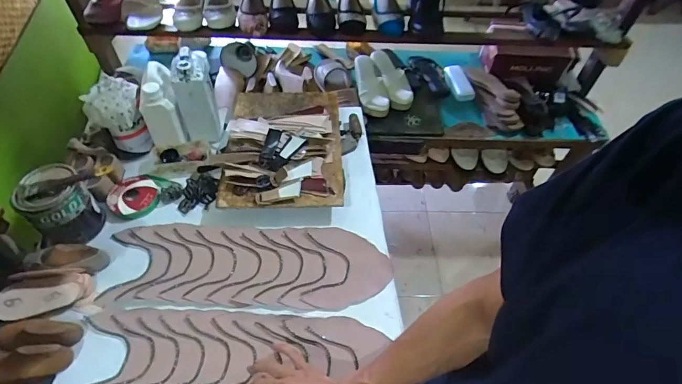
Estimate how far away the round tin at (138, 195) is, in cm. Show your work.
Opposite edges: (106, 204), (169, 182)
True size across the view ≈ 14.1 cm
Apparent size = sqrt((169 - 106)^2 + (204 - 182)^2) = 67 px
Focal length ≈ 400 px
Depth = focal length * true size / apparent size = 400 * 14.1 / 67 = 84.2 cm
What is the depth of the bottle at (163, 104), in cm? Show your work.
Opposite edges: (149, 61), (172, 147)
True size across the view ≈ 19.8 cm
Apparent size = sqrt((172 - 149)^2 + (147 - 61)^2) = 89 px
Depth = focal length * true size / apparent size = 400 * 19.8 / 89 = 89.0 cm
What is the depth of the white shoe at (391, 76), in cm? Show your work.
Opposite edges: (381, 50), (406, 110)
True size across the view ≈ 20.7 cm
Apparent size = sqrt((406 - 381)^2 + (110 - 50)^2) = 65 px
Depth = focal length * true size / apparent size = 400 * 20.7 / 65 = 127.4 cm
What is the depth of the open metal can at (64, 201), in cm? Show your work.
Opposite edges: (10, 204), (98, 204)
True size across the view ≈ 16.5 cm
Apparent size = 98 - 10 = 88 px
Depth = focal length * true size / apparent size = 400 * 16.5 / 88 = 75.0 cm
